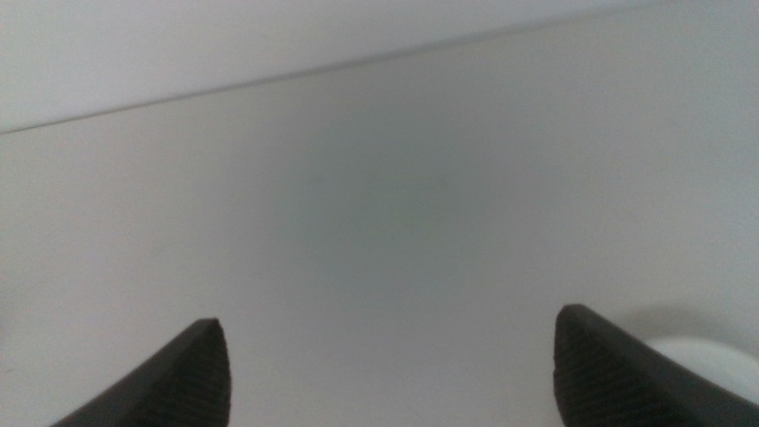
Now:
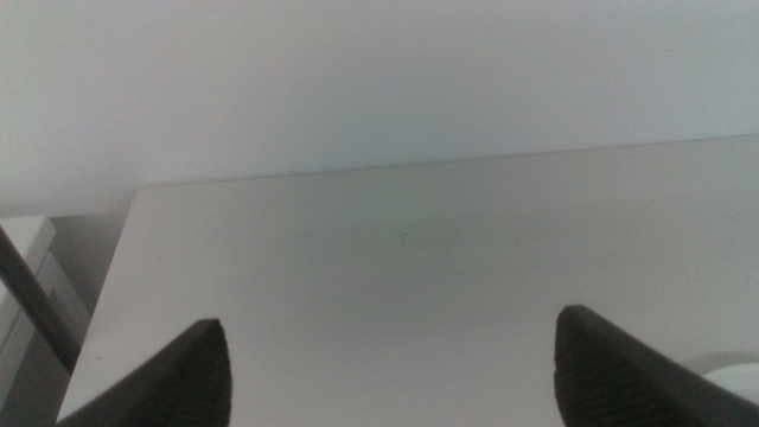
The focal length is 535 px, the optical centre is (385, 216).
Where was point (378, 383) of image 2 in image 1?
[308, 380]
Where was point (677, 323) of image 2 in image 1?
[609, 279]
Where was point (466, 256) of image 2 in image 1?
[396, 209]
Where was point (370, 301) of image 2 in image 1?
[295, 279]
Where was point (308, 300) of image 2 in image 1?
[229, 283]
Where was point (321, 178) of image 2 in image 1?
[228, 105]
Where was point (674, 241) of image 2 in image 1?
[619, 170]
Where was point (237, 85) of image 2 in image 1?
[90, 19]
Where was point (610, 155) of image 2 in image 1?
[563, 46]
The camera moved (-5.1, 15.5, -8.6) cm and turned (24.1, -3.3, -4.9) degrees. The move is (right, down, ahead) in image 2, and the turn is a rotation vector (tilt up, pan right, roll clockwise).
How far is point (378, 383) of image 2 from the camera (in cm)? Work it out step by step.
Same point in image 1: (308, 380)
Lens distortion: small
Corrected for the turn = (308, 380) rotated by (-24.1, 3.3, 4.9) degrees = (295, 671)
Disparity in y = 671 - 383 = 288 px
Pixels from centre = 671 - 216 = 455 px
Depth = (focal length * move down - pixels from centre * move ahead) / disparity = (535 * 15.5 - 455 * (-8.6)) / 288 = (8292.5 - (-3913)) / 288 = 12205.5 / 288 = 42.4 cm
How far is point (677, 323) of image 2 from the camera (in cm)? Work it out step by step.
Same point in image 1: (609, 279)
Lens distortion: small
Corrected for the turn = (609, 279) rotated by (-24.1, 3.3, 4.9) degrees = (670, 567)
Disparity in y = 567 - 323 = 244 px
Pixels from centre = 567 - 216 = 351 px
Depth = (focal length * move down - pixels from centre * move ahead) / disparity = (535 * 15.5 - 351 * (-8.6)) / 244 = (8292.5 - (-3018.6)) / 244 = 11311.1 / 244 = 46.4 cm
